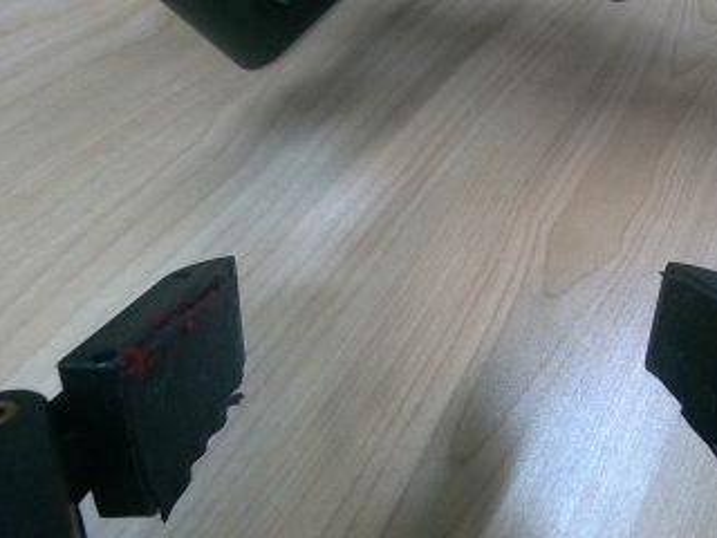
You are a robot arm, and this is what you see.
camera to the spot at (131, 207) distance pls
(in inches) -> 6.3 in
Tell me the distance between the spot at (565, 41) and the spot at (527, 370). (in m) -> 0.151 m
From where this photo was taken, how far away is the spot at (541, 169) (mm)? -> 171 mm
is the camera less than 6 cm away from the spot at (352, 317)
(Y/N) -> N
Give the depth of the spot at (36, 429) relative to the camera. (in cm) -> 6.1 cm
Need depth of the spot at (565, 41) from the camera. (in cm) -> 20.4 cm
